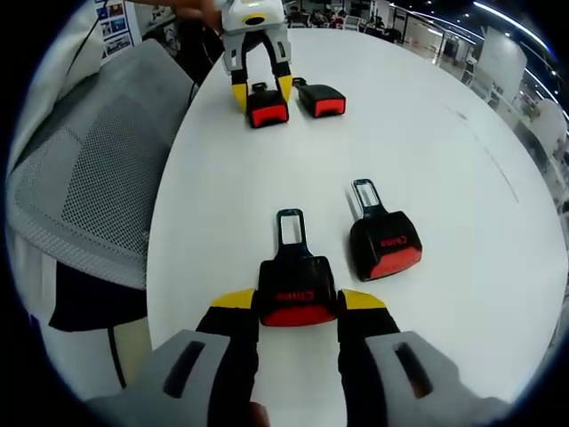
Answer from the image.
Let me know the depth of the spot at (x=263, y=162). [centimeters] 19.7 centimeters
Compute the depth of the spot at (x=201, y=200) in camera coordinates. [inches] 6.8 inches
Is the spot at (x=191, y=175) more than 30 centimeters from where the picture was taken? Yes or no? no
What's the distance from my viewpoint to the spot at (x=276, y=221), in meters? 0.158 meters
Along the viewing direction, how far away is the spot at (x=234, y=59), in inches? 7.4 inches
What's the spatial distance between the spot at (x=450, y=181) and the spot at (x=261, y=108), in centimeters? 26.5 centimeters
